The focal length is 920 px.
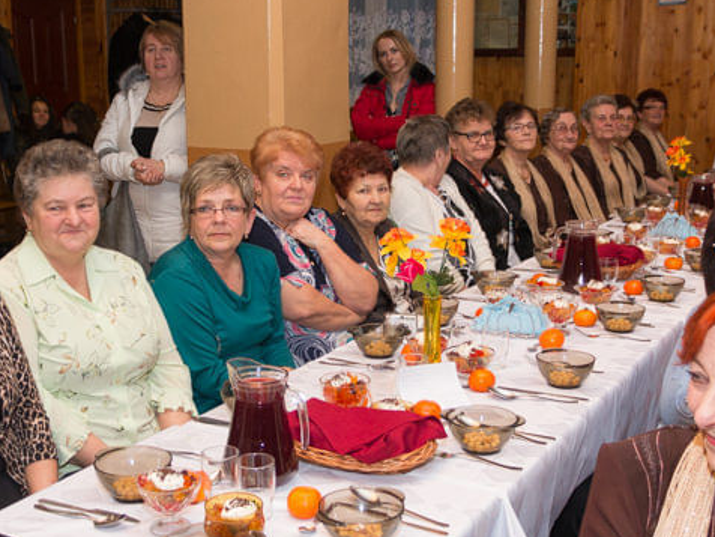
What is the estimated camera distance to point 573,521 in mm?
2067

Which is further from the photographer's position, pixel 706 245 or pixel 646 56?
pixel 646 56

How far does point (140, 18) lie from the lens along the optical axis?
6.35 meters

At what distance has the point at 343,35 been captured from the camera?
4428mm

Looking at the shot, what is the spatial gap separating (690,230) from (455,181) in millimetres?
1102

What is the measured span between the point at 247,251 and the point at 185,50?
1851 millimetres

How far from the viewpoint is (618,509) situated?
52.7 inches

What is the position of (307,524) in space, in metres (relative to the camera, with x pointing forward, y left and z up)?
(1.49, 0.08, -0.41)

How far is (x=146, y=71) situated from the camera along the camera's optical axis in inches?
166

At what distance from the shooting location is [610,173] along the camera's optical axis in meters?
5.71

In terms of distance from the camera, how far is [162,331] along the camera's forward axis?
7.77ft

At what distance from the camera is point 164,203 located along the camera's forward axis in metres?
4.10

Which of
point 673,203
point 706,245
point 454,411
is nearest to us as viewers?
point 454,411

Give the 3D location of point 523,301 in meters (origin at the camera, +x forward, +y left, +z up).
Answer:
(2.76, -0.50, -0.10)

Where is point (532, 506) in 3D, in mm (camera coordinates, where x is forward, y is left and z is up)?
(1758, -332, -451)

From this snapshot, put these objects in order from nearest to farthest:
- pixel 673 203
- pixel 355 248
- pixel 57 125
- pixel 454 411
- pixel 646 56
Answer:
pixel 454 411 → pixel 355 248 → pixel 673 203 → pixel 57 125 → pixel 646 56

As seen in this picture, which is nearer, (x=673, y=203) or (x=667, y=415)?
(x=667, y=415)

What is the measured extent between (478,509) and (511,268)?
7.42 feet

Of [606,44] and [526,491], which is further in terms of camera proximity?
[606,44]

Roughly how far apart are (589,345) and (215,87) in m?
2.19

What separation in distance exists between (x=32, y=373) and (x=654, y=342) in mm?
1650

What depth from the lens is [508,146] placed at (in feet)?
15.4

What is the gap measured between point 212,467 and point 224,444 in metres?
0.31
